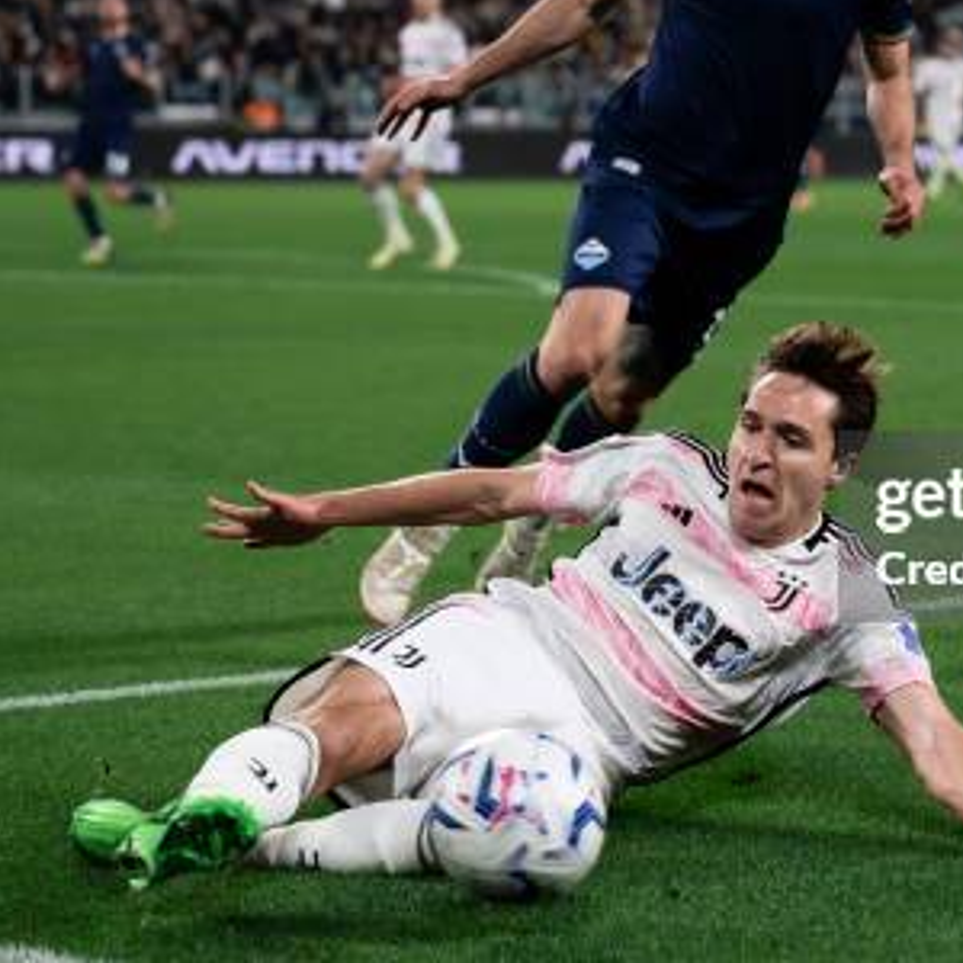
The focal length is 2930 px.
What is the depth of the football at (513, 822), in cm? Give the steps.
Edge pixels: (423, 813), (607, 812)
Actual size ≈ 32.9 cm
Size in the image = sqrt((607 - 423)^2 + (813 - 812)^2) = 184 px
Distance = focal length * actual size / size in the image = 2930 * 32.9 / 184 = 523.9 cm
